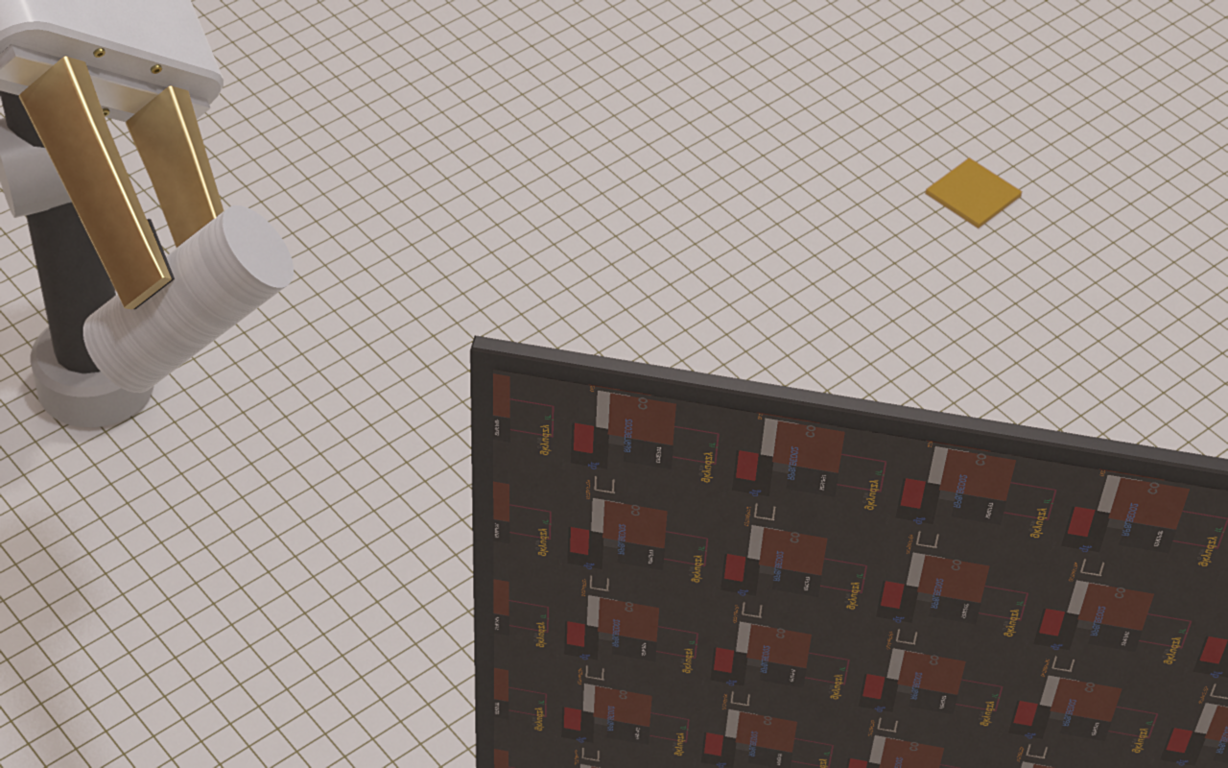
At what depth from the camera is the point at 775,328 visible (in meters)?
1.479

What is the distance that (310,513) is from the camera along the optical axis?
4.486 ft

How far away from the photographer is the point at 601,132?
5.232ft

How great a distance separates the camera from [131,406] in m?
1.403

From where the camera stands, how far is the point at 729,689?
1.015 metres

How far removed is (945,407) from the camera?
1.440 metres

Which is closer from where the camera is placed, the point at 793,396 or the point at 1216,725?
the point at 793,396

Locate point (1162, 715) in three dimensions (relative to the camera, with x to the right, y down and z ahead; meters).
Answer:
(0.225, 0.136, 0.971)

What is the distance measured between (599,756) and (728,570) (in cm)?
15.8

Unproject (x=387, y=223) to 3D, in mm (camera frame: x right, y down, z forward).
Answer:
(-146, -104, 1529)

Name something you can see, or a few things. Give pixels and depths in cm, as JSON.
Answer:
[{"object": "cylinder", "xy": [192, 301], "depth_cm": 93.3}]

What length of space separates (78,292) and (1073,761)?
0.634 metres

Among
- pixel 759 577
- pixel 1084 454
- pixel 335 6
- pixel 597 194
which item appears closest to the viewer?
pixel 1084 454

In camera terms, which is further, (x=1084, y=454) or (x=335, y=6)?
(x=335, y=6)

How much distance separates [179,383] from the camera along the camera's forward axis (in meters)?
1.431

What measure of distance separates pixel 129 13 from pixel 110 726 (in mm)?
438

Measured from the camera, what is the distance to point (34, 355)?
139.7 cm

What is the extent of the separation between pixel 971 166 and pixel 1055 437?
73.3 cm
